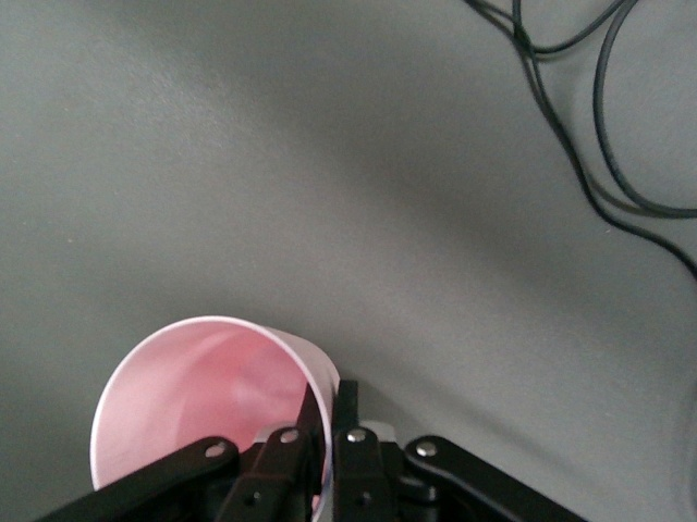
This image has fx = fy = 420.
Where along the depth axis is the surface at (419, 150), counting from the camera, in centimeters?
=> 24.0
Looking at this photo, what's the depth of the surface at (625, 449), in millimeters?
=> 212
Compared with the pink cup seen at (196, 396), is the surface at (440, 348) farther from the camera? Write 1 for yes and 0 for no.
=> 1
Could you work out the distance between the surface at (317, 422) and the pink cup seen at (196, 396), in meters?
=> 0.066
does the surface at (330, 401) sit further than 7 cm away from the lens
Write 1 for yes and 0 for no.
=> 1
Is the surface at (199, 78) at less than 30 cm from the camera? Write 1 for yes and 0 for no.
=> 1
